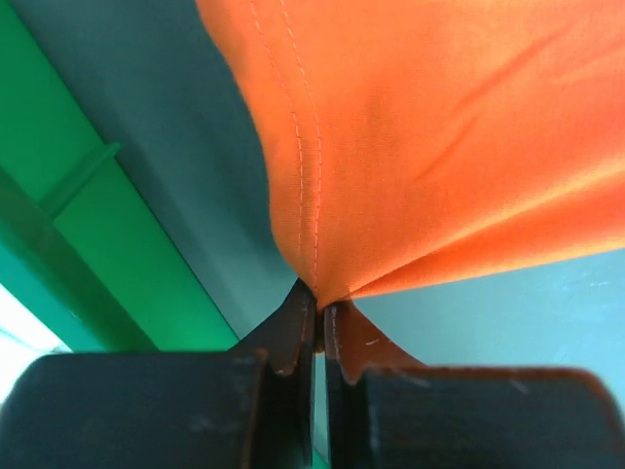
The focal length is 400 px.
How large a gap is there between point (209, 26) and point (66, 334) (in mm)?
86

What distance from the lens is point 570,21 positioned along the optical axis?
0.10 metres

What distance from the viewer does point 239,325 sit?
0.19 metres

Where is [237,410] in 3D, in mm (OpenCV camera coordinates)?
(-6, 14, 32)

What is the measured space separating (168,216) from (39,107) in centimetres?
5.6

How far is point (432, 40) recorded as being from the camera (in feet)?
0.36

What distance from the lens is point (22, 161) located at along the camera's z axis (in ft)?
0.30

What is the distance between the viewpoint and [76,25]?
110 millimetres

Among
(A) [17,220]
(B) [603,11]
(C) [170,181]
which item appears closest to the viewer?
(A) [17,220]

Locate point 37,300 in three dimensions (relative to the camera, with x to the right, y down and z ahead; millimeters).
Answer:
(-59, 14, 86)

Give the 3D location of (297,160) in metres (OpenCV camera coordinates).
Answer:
(-0.005, -0.023, 0.128)

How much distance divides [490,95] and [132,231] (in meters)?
0.12

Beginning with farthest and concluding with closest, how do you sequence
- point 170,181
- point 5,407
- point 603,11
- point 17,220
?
1. point 170,181
2. point 603,11
3. point 17,220
4. point 5,407

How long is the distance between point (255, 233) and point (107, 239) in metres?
0.05

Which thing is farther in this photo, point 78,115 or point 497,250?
point 497,250

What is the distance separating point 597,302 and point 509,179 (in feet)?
0.28

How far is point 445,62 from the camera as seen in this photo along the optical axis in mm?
112

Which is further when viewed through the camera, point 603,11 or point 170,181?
point 170,181

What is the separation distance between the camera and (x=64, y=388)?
3.3cm

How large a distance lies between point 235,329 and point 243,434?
0.536ft

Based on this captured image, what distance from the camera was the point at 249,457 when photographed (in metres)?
0.03

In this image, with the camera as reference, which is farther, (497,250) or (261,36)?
(497,250)

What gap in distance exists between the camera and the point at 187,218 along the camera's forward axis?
0.15m
